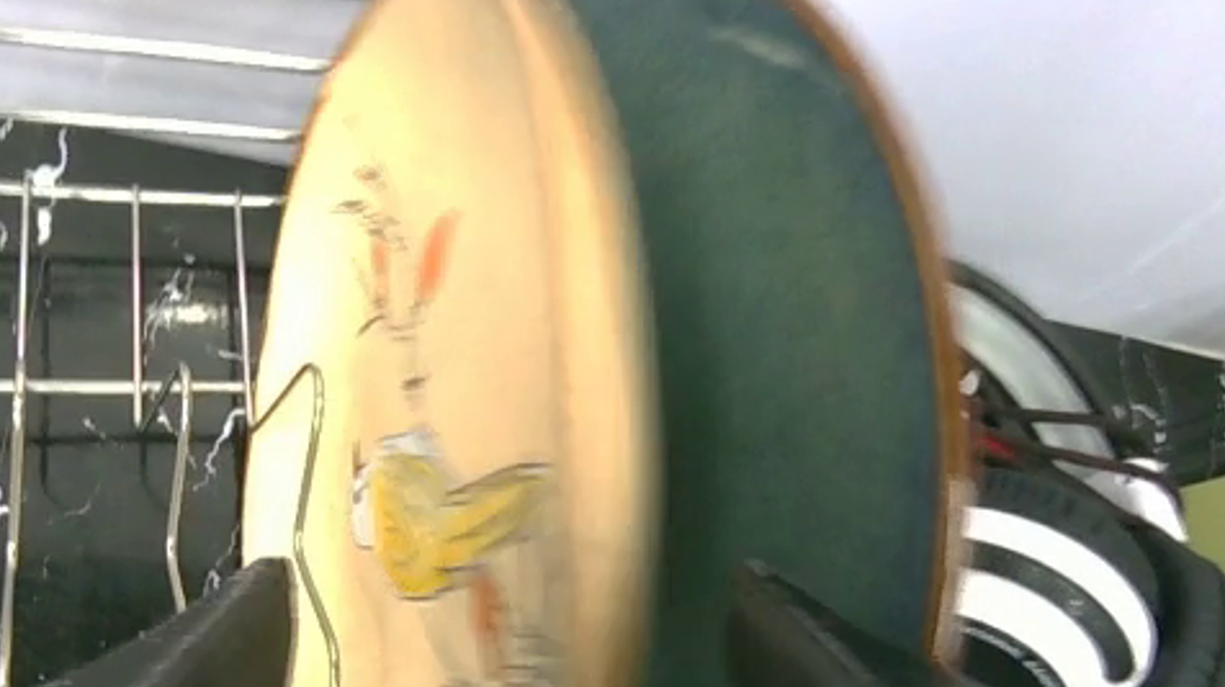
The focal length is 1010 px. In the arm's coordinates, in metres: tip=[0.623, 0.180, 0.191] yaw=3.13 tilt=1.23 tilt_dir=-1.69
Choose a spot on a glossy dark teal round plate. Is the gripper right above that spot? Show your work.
Glossy dark teal round plate: pixel (811, 415)
Spot straight below the gripper: (505, 584)
Offset right in the picture ≈ 0.035 m
Offset up in the picture ≈ 0.018 m
Picture right, in the arm's axes = (cos(yaw), sin(yaw)) = (cos(3.13), sin(3.13)) = (-1.000, 0.012)
Picture up, in the arm's axes = (-sin(yaw), cos(yaw)) = (-0.012, -1.000)
Move = offset right × picture right + offset up × picture up = 0.035 × (-1.000, 0.012) + 0.018 × (-0.012, -1.000) = (-0.035, -0.018) m
New position = tip + move = (0.623, 0.180) + (-0.035, -0.018) = (0.588, 0.162) m
Length of the move = √((-0.035)² + (-0.018)²) = 0.039 m
Lined up (within 0.02 m)? 0.039 ≥ 0.02, so no
